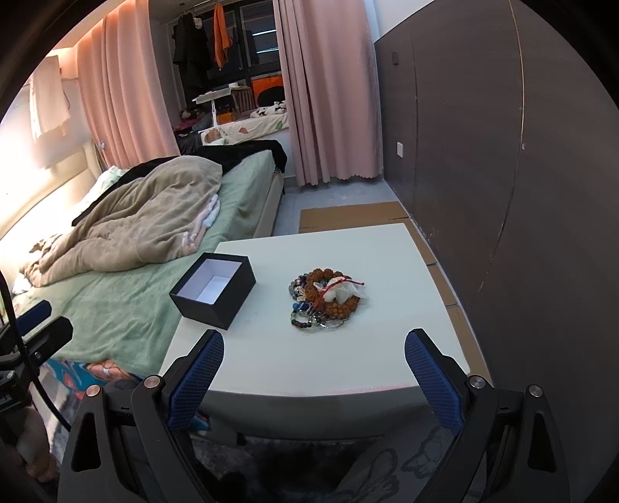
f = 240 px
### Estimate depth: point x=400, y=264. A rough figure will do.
0.41 metres

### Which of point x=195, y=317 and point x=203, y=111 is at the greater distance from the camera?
point x=203, y=111

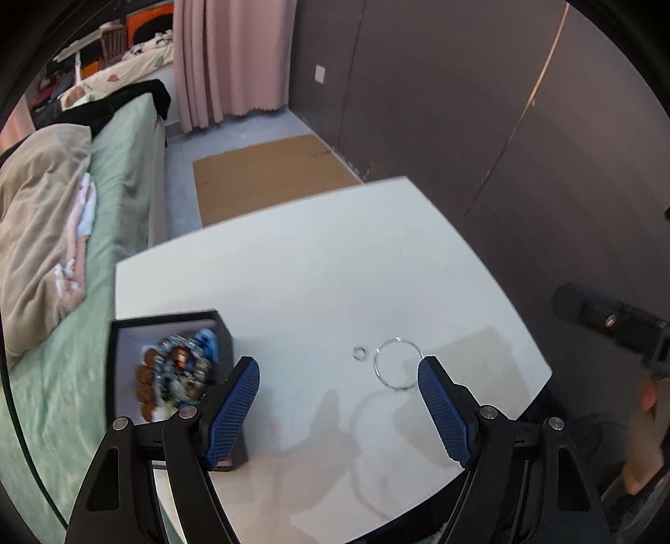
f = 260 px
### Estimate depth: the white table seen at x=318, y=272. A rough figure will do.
0.27 metres

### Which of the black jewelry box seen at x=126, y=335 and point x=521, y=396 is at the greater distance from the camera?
point x=521, y=396

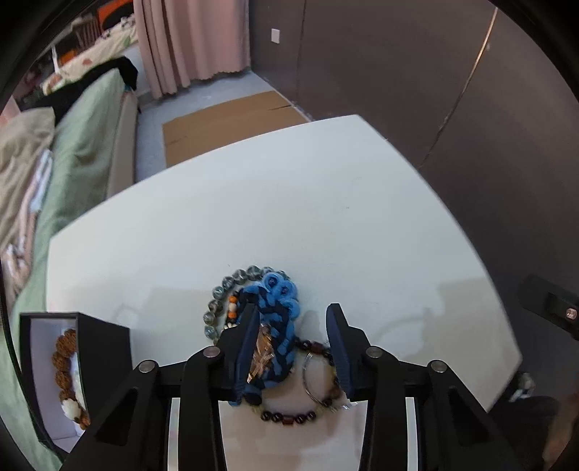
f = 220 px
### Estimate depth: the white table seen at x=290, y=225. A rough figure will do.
0.18 metres

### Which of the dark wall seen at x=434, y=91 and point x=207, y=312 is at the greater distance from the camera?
the dark wall seen at x=434, y=91

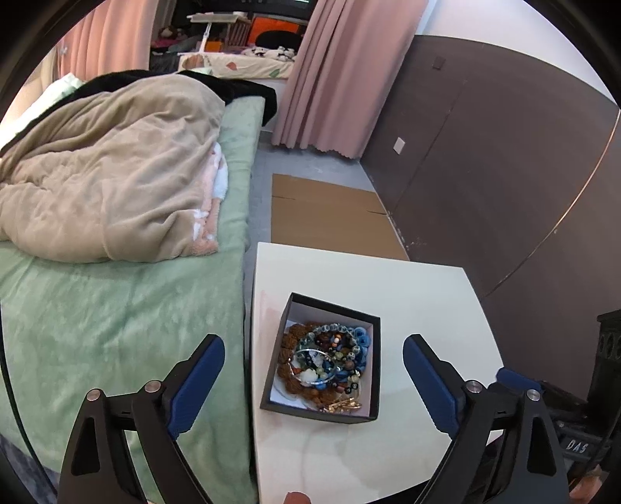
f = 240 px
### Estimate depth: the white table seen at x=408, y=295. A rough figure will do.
0.38 metres

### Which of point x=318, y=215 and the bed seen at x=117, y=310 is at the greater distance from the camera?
point x=318, y=215

